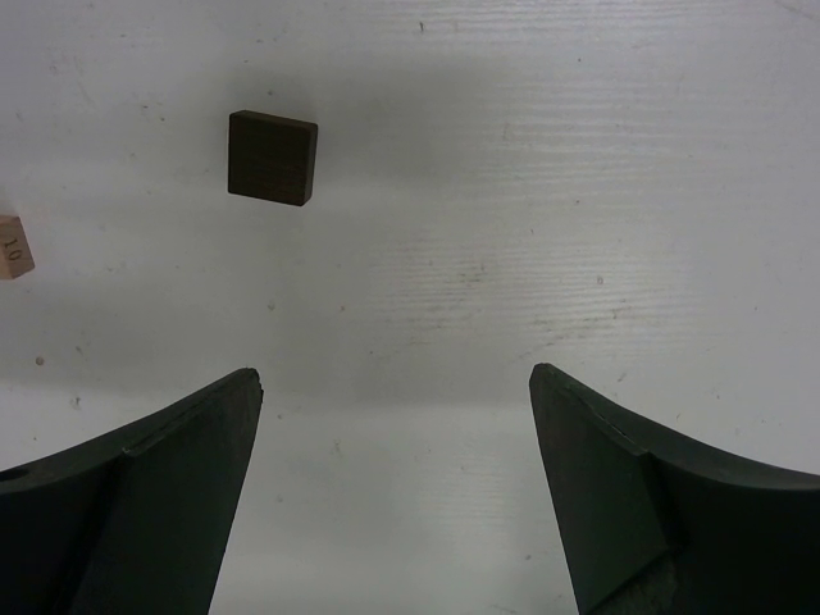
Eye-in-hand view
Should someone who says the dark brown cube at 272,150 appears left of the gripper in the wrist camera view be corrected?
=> No.
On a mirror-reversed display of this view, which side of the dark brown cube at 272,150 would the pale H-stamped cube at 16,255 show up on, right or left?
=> Right.
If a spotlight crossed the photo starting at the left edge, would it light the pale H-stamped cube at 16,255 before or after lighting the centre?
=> Before.
